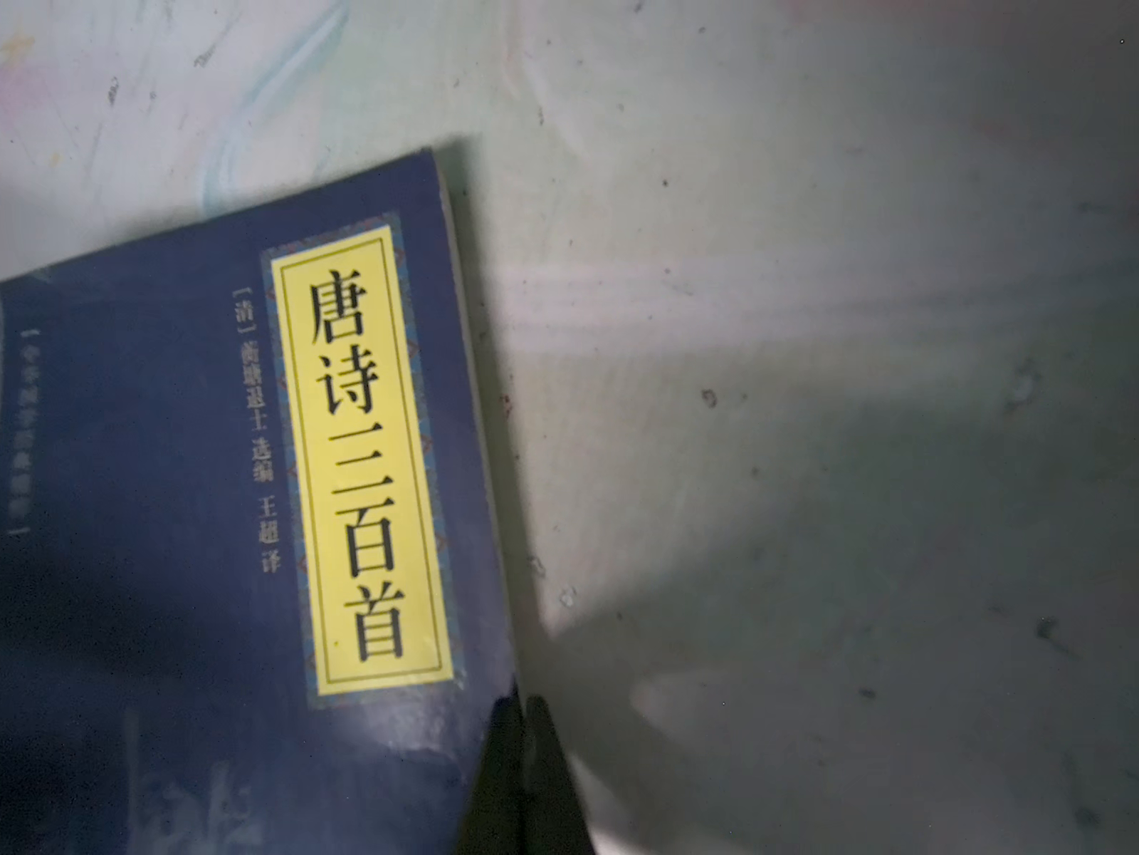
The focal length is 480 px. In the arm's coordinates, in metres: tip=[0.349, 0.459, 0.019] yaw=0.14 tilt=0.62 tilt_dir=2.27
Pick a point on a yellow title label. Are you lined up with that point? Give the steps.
Yellow title label: pixel (381, 643)
Spot straight below the gripper: (526, 695)
Offset right in the image: about -0.027 m
Offset up in the image: about 0.012 m
Image right, in the arm's axes = (cos(yaw), sin(yaw)) = (cos(0.14), sin(0.14)) = (0.990, 0.140)
Image up, in the arm's axes = (-sin(yaw), cos(yaw)) = (-0.140, 0.990)
Move = offset right * image right + offset up * image up = -0.027 * (0.990, 0.140) + 0.012 * (-0.140, 0.990) = (-0.028, 0.008) m
New position = tip + move = (0.349, 0.459) + (-0.028, 0.008) = (0.321, 0.467) m
Length of the move = sqrt((-0.028)^2 + 0.008^2) = 0.029 m
Lined up (within 0.02 m)? 0.029 >= 0.02, so no
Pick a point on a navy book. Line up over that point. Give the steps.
Navy book: pixel (225, 672)
Spot straight below the gripper: (526, 695)
Offset right in the image: about -0.064 m
Offset up in the image: about 0.003 m
Image right, in the arm's axes = (cos(yaw), sin(yaw)) = (cos(0.14), sin(0.14)) = (0.990, 0.140)
Image up, in the arm's axes = (-sin(yaw), cos(yaw)) = (-0.140, 0.990)
Move = offset right * image right + offset up * image up = -0.064 * (0.990, 0.140) + 0.003 * (-0.140, 0.990) = (-0.064, -0.006) m
New position = tip + move = (0.349, 0.459) + (-0.064, -0.006) = (0.285, 0.453) m
Length of the move = sqrt((-0.064)^2 + (-0.006)^2) = 0.064 m
Lined up before the move (within 0.02 m)? 0.064 >= 0.02, so no
